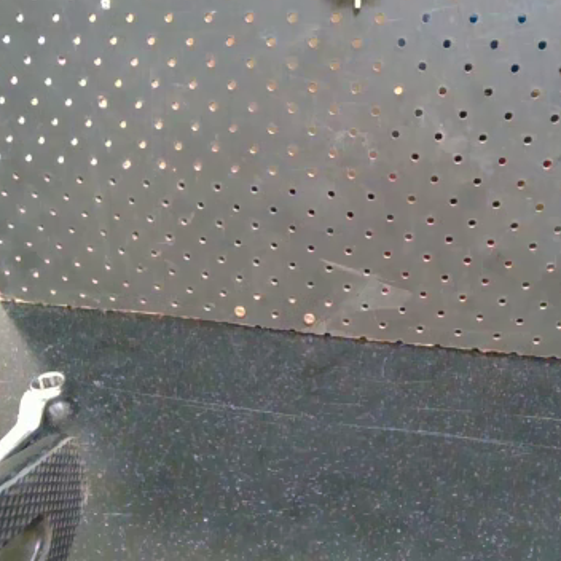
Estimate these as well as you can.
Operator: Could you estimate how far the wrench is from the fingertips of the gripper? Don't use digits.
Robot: two hundred eighty-eight millimetres
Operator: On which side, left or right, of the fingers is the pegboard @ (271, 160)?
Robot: left
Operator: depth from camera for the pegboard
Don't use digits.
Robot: three hundred thirty-six millimetres
